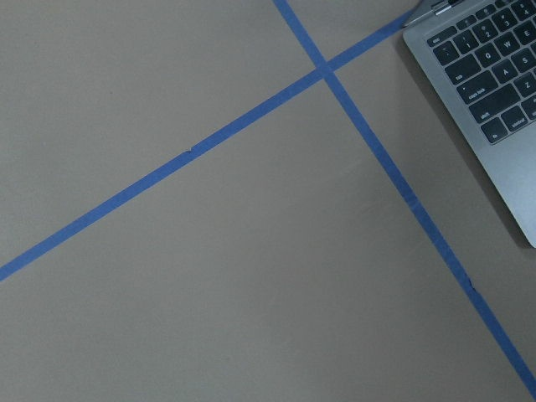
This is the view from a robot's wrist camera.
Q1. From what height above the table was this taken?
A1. approximately 13.0 inches

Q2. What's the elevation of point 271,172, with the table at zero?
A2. approximately 0.0 inches

